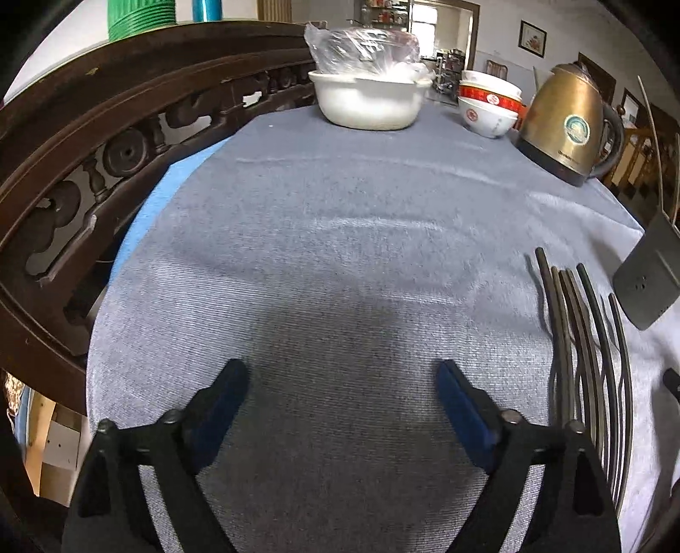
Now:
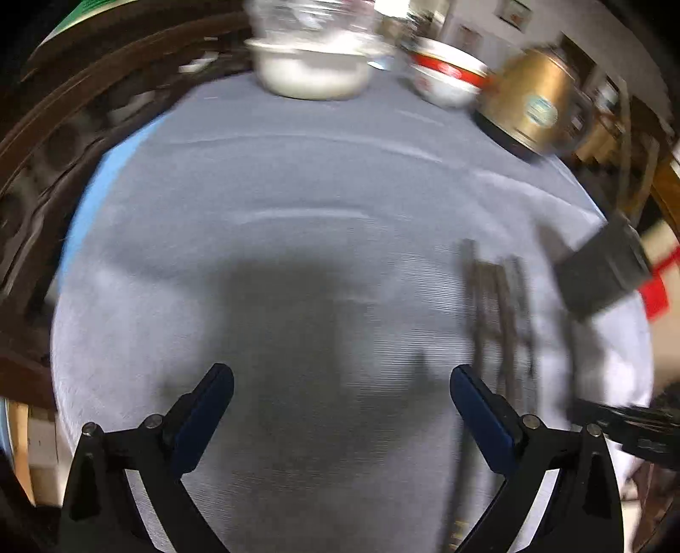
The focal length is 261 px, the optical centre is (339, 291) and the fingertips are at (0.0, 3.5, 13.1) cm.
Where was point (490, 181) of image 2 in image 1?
[543, 201]
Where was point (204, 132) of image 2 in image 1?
[268, 153]
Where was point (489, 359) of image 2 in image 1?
[567, 360]
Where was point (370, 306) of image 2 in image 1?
[455, 307]
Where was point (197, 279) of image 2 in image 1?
[266, 276]
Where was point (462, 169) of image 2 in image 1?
[516, 190]
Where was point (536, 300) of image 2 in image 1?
[601, 307]
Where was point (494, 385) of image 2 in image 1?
[573, 385]
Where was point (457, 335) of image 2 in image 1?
[536, 337]
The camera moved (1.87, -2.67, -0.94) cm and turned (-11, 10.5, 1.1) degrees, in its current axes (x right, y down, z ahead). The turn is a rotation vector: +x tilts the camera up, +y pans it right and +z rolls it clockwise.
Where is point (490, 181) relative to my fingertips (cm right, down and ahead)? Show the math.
Match in image 1: (543, 201)
Lens distortion: too large to triangulate
Estimated depth ~ 24.0 cm
Right of the camera ~ 17.1 cm
Down from the camera ~ -12.4 cm
Offset = (right, down, depth) - fingertips = (17.1, -12.4, 24.0) - (0.0, 3.5, 13.1) = (17.1, -15.9, 10.9) cm
Between the fingers? no
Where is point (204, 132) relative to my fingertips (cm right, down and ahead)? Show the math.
Match in image 1: (268, 153)
Lens distortion: too large to triangulate
Estimated depth ~ 21.2 cm
Right of the camera ~ -14.3 cm
Down from the camera ~ -16.8 cm
Offset = (right, down, depth) - fingertips = (-14.3, -16.8, 21.2) - (0.0, 3.5, 13.1) = (-14.3, -20.3, 8.1) cm
Between the fingers? no
